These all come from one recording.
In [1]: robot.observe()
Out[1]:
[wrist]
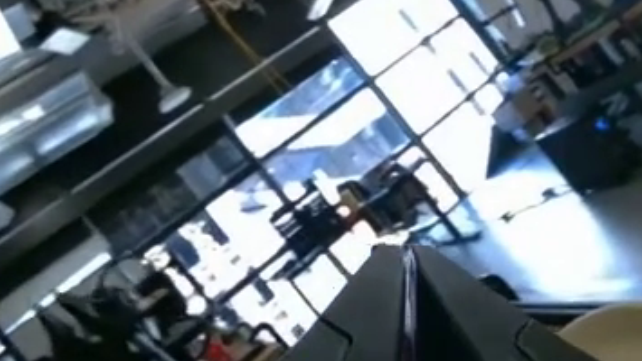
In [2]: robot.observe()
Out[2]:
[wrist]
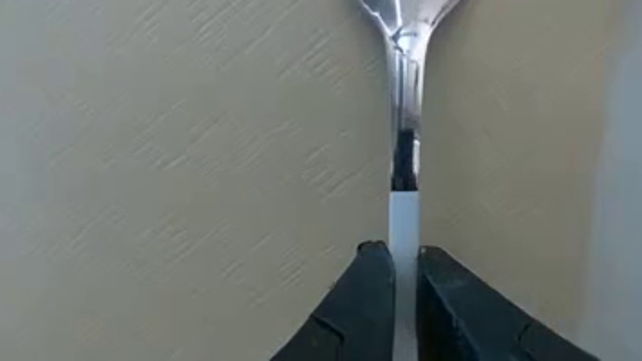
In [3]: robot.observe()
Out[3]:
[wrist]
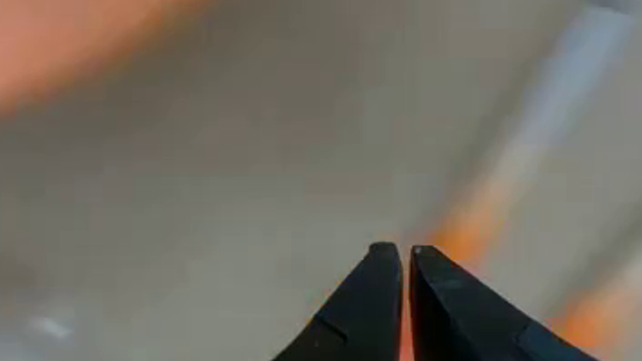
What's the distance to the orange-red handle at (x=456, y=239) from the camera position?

Approximately 0.12 m.

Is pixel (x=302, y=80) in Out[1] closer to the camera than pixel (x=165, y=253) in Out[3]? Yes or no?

No.

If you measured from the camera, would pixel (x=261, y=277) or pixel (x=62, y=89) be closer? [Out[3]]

Pixel (x=62, y=89).

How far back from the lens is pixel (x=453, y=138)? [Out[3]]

Approximately 0.12 m.

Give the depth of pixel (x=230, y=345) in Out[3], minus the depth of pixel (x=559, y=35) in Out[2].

0.03 m.

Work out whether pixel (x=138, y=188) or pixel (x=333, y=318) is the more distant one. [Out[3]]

Pixel (x=138, y=188).

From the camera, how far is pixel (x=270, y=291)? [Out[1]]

Approximately 4.02 m.

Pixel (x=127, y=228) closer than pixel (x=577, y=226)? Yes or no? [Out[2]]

No.

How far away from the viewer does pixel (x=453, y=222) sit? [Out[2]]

Approximately 0.12 m.

